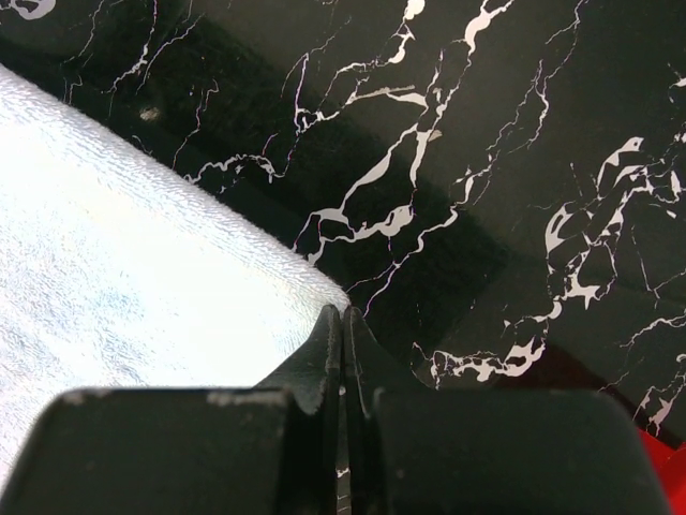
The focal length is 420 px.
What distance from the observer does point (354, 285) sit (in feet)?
0.760

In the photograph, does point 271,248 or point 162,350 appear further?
point 162,350

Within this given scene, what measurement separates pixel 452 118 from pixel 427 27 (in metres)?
0.049

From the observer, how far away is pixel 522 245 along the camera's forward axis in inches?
9.10

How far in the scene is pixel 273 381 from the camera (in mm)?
83

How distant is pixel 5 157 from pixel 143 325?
10.5 centimetres

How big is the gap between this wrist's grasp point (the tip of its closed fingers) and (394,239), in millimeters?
90

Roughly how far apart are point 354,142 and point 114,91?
128 mm

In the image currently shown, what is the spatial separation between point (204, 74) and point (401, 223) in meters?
0.130

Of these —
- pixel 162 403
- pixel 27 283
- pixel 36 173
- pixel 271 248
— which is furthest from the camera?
pixel 27 283

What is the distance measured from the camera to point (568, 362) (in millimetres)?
239

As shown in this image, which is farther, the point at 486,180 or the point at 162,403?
the point at 486,180

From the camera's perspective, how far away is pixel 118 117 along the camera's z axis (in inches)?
8.61

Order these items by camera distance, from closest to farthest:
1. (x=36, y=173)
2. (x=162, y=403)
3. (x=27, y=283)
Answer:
(x=162, y=403) < (x=36, y=173) < (x=27, y=283)

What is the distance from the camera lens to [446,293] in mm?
233

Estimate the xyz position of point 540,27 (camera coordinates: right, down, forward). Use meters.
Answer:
(0.102, -0.123, 0.218)

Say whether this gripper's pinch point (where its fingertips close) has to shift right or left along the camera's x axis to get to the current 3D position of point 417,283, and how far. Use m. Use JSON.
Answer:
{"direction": "right", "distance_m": 0.040}

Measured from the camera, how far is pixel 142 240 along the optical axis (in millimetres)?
208

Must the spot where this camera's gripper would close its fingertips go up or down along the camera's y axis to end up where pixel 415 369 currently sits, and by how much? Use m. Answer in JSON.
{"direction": "down", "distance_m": 0.042}

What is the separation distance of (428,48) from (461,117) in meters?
0.039

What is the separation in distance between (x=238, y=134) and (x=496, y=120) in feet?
0.452

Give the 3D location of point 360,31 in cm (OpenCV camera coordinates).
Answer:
(0.7, -12.0, 21.6)

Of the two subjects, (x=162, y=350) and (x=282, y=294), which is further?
(x=162, y=350)

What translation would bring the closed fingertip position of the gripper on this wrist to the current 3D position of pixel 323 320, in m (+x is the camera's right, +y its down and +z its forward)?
(-0.006, -0.002, -0.021)

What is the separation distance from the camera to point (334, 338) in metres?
0.112

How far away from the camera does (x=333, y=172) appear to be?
0.736 feet

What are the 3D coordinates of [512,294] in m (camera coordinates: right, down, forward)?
(0.093, 0.018, 0.234)
